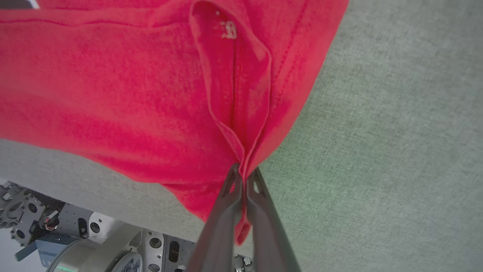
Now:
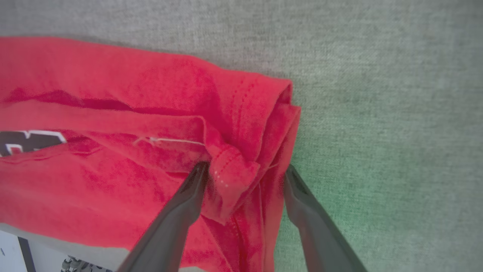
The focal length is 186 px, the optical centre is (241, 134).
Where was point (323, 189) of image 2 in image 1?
[325, 121]
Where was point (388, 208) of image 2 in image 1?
[374, 148]
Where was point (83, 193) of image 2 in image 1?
[55, 84]
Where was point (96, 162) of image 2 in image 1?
[81, 47]
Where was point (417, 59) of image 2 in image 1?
[434, 17]
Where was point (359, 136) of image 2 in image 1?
[371, 75]
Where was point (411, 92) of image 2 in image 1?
[422, 45]
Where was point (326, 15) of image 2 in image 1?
out of view
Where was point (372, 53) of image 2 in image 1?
[403, 0]
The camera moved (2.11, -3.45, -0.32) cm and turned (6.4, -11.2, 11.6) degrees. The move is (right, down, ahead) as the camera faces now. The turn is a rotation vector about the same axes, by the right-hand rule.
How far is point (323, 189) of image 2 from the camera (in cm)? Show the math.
In image 1: (325, 121)
Lens distortion: small
With the camera's turn undone = (325, 121) rotated by (-6.4, 11.2, -11.6) degrees = (370, 119)
Parallax in y = 119 - 189 = -70 px
Pixels from centre = 119 - 134 = -15 px
Depth = (focal length * move down - pixels from centre * move ahead) / parallax = (186 * (-3.45) - (-15) * (-0.32)) / (-70) = (-641.7 - 4.8) / (-70) = -646.5 / (-70) = 9.2 cm
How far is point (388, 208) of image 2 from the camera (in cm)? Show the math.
In image 1: (374, 148)
Lens distortion: small
With the camera's turn undone = (374, 148) rotated by (-6.4, 11.2, -11.6) degrees = (442, 137)
Parallax in y = 137 - 208 = -71 px
Pixels from centre = 137 - 134 = 3 px
Depth = (focal length * move down - pixels from centre * move ahead) / parallax = (186 * (-3.45) - 3 * (-0.32)) / (-71) = (-641.7 - (-0.96)) / (-71) = -640.74 / (-71) = 9.0 cm
